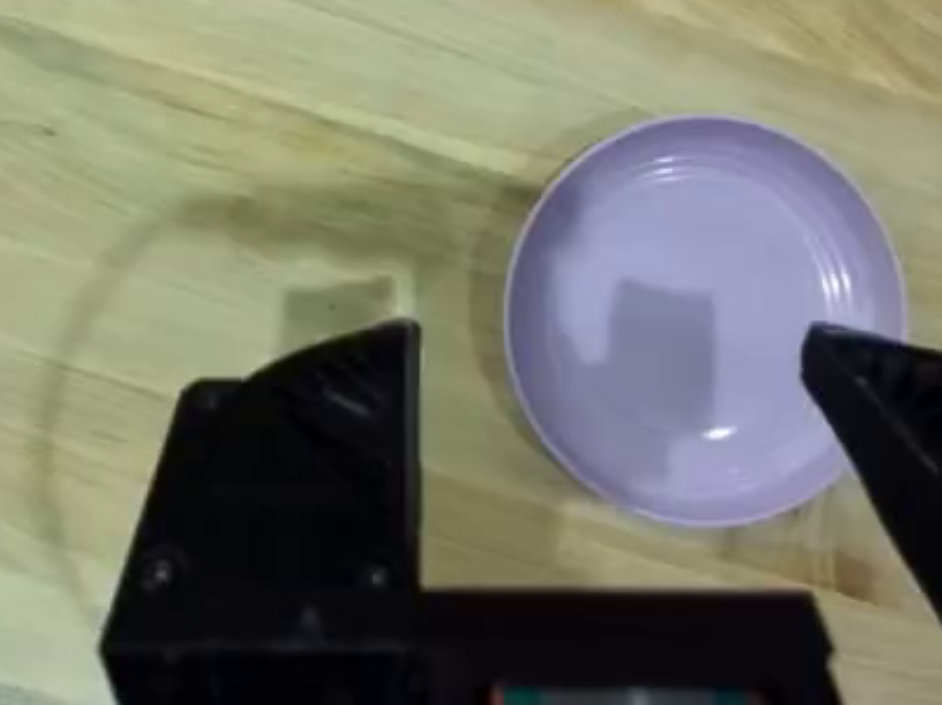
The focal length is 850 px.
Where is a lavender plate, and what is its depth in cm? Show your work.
Pixel: (701, 240)
Edge pixels: (614, 502), (778, 134)
Size in pixels = sqrt((778 - 614)^2 + (502 - 134)^2) = 403 px
Actual size ≈ 17.5 cm
Depth = focal length * actual size / size in pixels = 850 * 17.5 / 403 = 36.9 cm
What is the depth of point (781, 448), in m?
0.379
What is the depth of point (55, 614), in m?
0.369
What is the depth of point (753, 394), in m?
0.385
